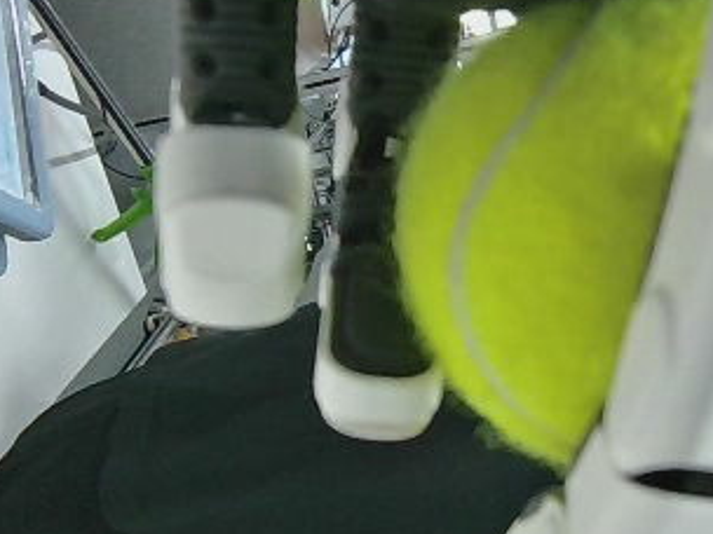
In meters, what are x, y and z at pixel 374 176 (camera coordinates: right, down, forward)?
(0.003, -0.013, 0.159)

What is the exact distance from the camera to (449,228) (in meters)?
0.109

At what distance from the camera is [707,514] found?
0.300ft

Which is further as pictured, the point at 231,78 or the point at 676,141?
the point at 231,78

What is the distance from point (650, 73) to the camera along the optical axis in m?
0.096

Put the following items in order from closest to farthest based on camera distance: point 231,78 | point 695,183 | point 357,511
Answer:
point 695,183
point 231,78
point 357,511

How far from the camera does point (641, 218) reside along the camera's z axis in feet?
0.325

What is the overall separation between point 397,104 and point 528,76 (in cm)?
5.1

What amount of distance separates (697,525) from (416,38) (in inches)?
3.10

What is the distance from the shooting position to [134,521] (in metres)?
0.910

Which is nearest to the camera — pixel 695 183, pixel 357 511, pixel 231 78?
pixel 695 183

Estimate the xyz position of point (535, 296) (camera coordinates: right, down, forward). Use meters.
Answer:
(0.018, 0.003, 0.105)

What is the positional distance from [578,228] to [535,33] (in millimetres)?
19

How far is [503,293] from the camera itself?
0.107 metres

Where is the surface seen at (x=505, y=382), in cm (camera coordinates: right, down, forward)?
(1.6, 1.2, 11.3)

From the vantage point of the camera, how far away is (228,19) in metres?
0.137

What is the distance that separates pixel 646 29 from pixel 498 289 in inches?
1.12

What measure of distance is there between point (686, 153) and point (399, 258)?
0.054 m

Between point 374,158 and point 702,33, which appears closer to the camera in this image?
point 702,33

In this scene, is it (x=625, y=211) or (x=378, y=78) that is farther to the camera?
(x=378, y=78)

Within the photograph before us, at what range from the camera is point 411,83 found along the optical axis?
150 mm

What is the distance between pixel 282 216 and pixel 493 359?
0.143 feet

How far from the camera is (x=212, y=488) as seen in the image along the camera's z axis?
904 mm
